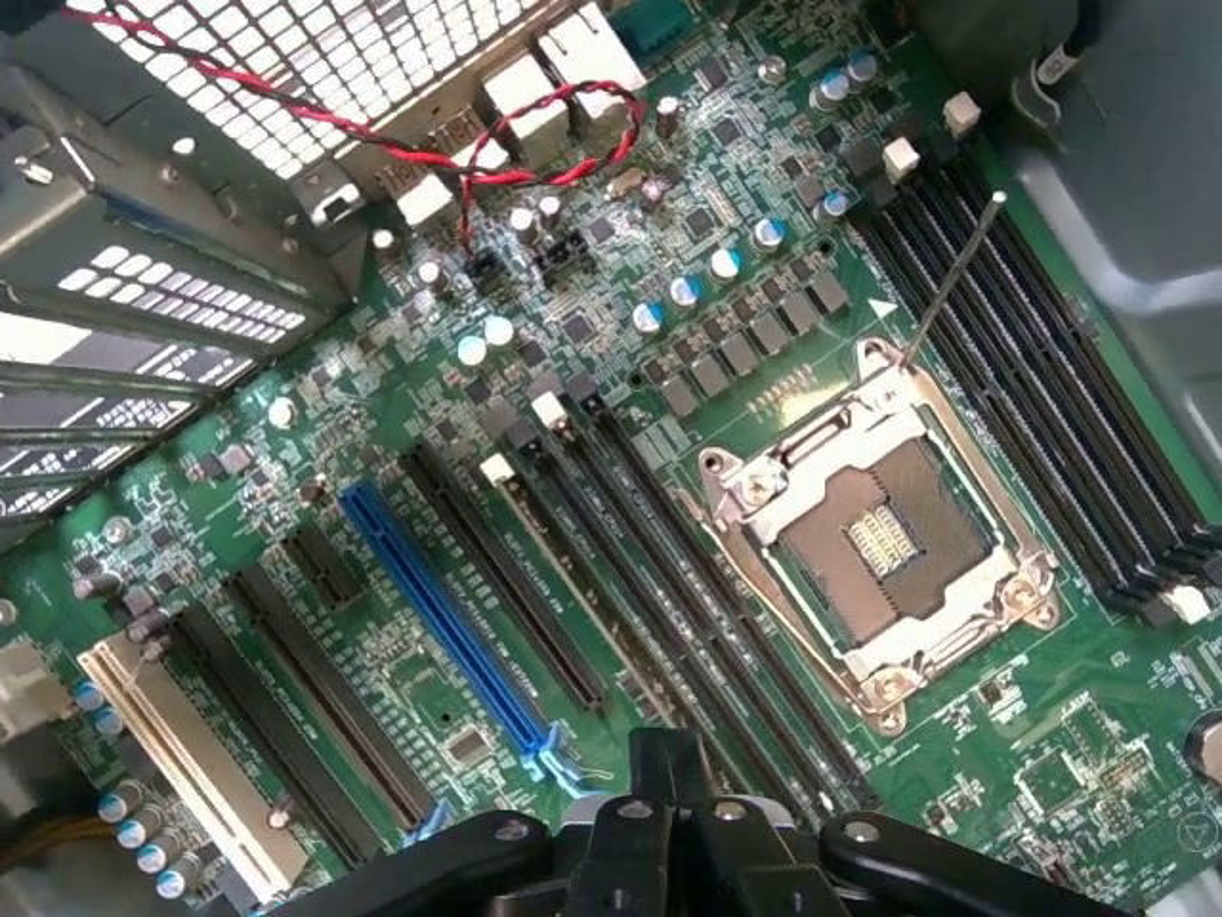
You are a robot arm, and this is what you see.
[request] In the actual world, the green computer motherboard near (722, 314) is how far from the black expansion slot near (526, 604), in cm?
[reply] 10.0
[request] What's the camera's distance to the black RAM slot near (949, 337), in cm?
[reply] 21.4
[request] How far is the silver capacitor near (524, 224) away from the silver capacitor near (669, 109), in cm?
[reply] 5.0
